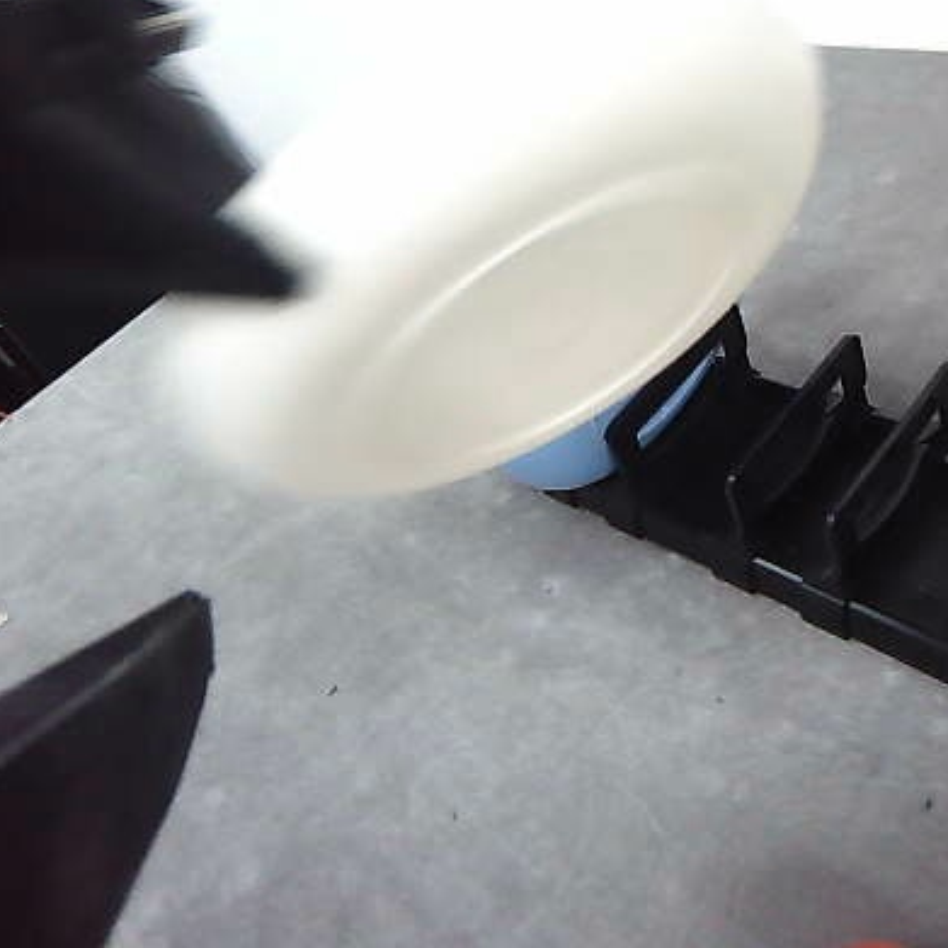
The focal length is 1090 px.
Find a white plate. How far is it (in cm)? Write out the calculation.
Location: (524, 221)
Edges: (213, 452), (785, 27)
Size in pixels = √((785 − 213)² + (452 − 27)²) = 713 px
Real size ≈ 18.1 cm
Depth = focal length × real size / size in pixels = 1090 × 18.1 / 713 = 27.7 cm
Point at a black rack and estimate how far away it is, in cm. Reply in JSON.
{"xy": [852, 512], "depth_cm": 46.5}
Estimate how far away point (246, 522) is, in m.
0.692
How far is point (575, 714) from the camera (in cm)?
50.9
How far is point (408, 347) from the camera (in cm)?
27.6
